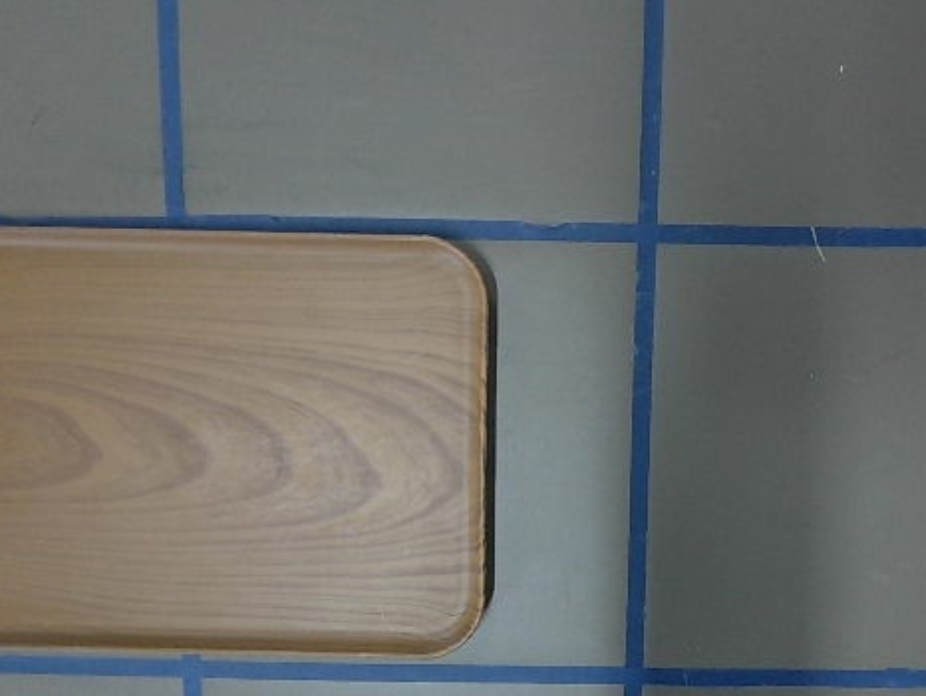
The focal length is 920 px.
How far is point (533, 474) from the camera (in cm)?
49.3
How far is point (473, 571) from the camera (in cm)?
49.6
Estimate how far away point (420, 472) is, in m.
0.491
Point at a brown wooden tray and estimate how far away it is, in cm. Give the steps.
Location: (219, 434)
Endpoints: (215, 648), (222, 233)
Size in the image = √((222 − 215)² + (648 − 233)²) = 415 px
True size ≈ 22.4 cm
Distance = focal length × true size / size in the image = 920 × 22.4 / 415 = 49.7 cm
